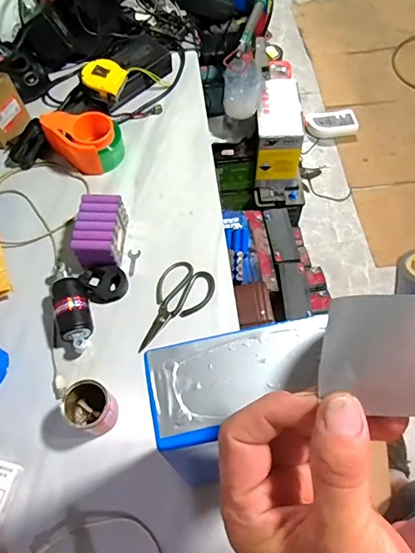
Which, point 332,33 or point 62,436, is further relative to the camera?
point 332,33

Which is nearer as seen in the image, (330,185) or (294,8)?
(330,185)

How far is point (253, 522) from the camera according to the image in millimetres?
211

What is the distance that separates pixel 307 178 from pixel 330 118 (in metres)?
0.30

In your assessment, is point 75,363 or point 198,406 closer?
point 198,406

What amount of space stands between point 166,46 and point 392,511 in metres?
1.03

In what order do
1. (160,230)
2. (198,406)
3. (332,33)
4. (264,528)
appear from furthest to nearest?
(332,33)
(160,230)
(198,406)
(264,528)

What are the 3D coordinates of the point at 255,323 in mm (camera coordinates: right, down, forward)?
(96, 93, 881)

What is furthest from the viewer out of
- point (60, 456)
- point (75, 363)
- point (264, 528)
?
point (75, 363)

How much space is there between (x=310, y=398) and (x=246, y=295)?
2.275ft

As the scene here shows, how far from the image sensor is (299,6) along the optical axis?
229.3 cm

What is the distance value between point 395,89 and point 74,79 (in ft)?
5.12

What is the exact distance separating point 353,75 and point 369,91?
120 millimetres

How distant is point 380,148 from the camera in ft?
5.96

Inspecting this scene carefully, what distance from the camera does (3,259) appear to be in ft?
2.49

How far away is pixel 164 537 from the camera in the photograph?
1.909 ft

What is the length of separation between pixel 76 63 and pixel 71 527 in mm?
919

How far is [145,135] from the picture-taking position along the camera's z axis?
2.920ft

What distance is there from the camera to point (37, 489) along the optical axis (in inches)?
23.76

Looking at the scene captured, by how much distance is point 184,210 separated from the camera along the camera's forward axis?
0.81 m

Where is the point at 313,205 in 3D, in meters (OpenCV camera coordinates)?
(0.402, -0.269, 1.680)

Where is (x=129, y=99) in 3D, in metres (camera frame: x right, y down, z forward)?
(-0.162, -0.371, 0.927)

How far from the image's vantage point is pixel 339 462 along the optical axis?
193 millimetres
